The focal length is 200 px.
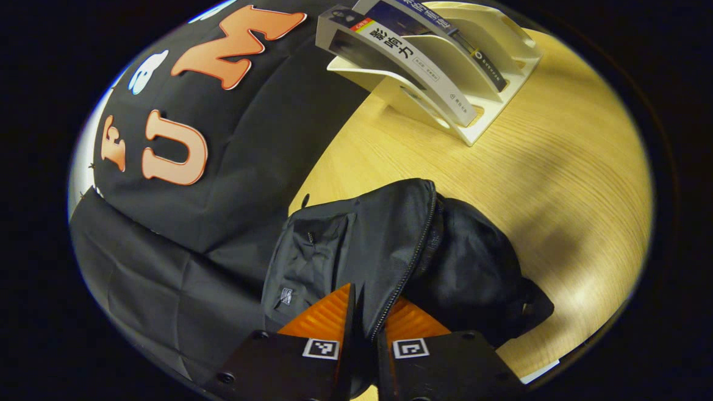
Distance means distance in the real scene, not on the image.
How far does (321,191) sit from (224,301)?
27.84 inches

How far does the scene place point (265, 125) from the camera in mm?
527

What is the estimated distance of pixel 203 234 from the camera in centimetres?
72.6

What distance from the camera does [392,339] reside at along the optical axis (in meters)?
0.068

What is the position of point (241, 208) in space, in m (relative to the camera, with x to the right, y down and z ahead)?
(-0.476, 0.030, 0.712)

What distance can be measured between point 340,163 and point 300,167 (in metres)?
0.233

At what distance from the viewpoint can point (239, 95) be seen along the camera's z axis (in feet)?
1.391

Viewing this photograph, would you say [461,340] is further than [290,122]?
No

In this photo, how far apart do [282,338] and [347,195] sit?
0.370 metres

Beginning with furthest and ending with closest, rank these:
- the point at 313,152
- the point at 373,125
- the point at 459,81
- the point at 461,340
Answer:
the point at 313,152 → the point at 373,125 → the point at 459,81 → the point at 461,340

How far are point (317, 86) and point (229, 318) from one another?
1.056m

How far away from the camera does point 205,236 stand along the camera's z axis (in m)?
0.739

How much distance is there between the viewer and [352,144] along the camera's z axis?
0.505 m

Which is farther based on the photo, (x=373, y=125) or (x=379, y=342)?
(x=373, y=125)

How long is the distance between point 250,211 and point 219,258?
0.404 metres

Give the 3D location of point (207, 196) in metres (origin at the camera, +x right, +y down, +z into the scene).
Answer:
(-0.592, -0.028, 0.610)

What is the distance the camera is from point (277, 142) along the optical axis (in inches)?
23.04

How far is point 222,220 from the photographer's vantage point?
2.355 ft

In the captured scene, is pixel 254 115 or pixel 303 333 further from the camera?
pixel 254 115

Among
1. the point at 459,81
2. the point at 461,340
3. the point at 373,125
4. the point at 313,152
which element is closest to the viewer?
the point at 461,340

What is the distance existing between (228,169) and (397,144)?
579 millimetres

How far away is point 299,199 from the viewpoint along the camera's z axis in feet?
2.304

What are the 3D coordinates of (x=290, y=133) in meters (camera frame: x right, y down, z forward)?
(-0.215, -0.253, 0.582)
